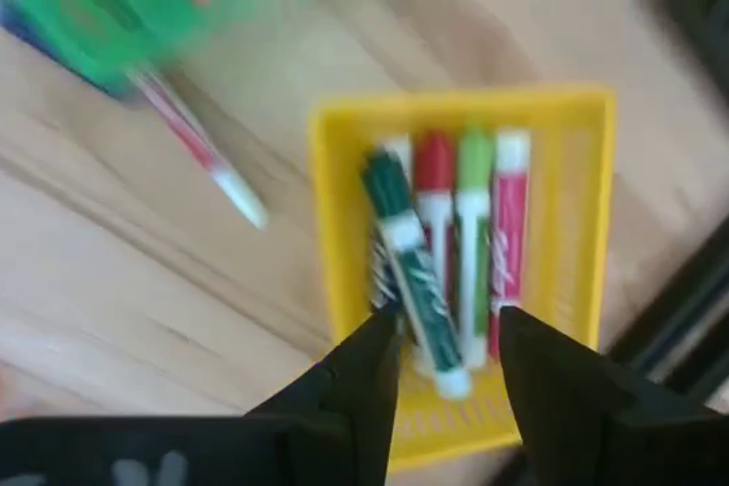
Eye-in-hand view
<question>Would moving the gripper to the right take it away from the green marker at (475, 143)? Return a boolean.</question>
<answer>False</answer>
<question>Please state how far the yellow basket at (442, 429) has to travel left/right, up/down and forward/back, in directions relative to the camera, to get to the green marker at (475, 143). Roughly is fine.</question>
<answer>1 cm right; 13 cm up; 1 cm back</answer>
